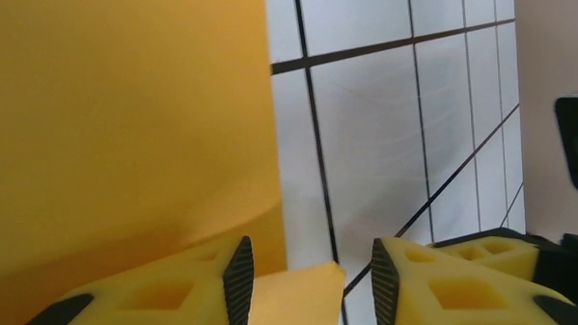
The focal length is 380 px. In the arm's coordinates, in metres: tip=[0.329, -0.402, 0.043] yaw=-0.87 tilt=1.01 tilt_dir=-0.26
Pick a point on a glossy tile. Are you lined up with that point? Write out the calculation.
Glossy tile: at (307, 237)
Spot straight below the gripper: (224, 232)
Error right in the picture: about 0.041 m
Error up in the picture: about -0.011 m
Picture right, in the arm's axes = (cos(yaw), sin(yaw)) = (cos(-0.87), sin(-0.87)) = (0.645, -0.764)
Picture up, in the arm's axes = (-sin(yaw), cos(yaw)) = (0.764, 0.645)
Move = error right * picture right + error up * picture up = 0.041 * (0.645, -0.764) + (-0.011) * (0.764, 0.645) = (0.018, -0.038) m
New position = tip + move = (0.329, -0.402) + (0.018, -0.038) = (0.347, -0.440) m
Distance to move = sqrt(0.018^2 + (-0.038)^2) = 0.042 m
Lined up (within 0.02 m)? 0.042 >= 0.02, so no
